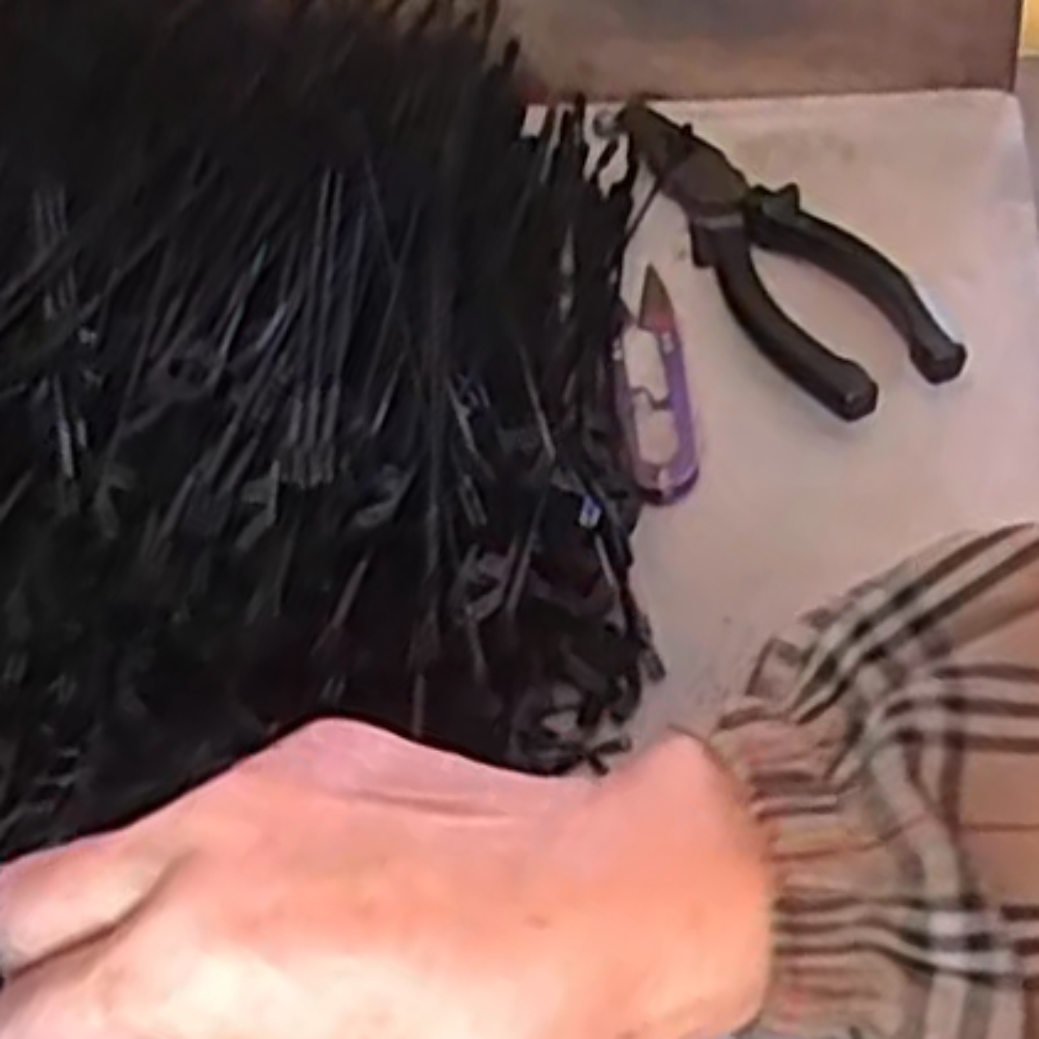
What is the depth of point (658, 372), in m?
0.468
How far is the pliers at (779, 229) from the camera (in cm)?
50.7
